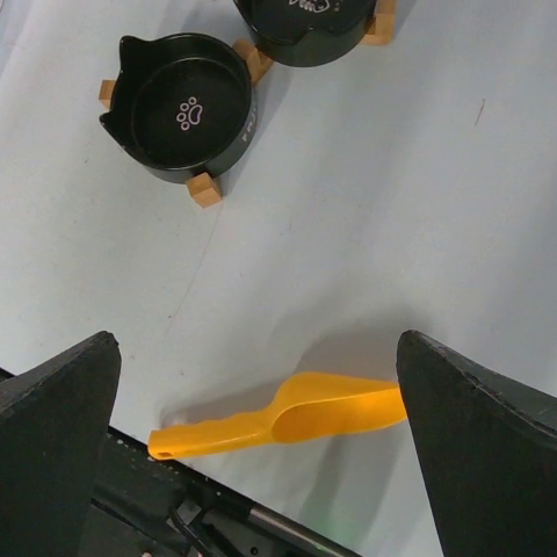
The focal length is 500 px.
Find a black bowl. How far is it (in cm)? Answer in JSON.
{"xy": [180, 121], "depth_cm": 45.9}
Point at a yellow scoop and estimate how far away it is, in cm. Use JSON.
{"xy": [324, 405], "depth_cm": 38.4}
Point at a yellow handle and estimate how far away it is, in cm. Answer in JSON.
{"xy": [208, 438], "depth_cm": 41.1}
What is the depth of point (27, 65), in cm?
52.7
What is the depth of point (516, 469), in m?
0.080
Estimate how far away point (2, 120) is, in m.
0.523
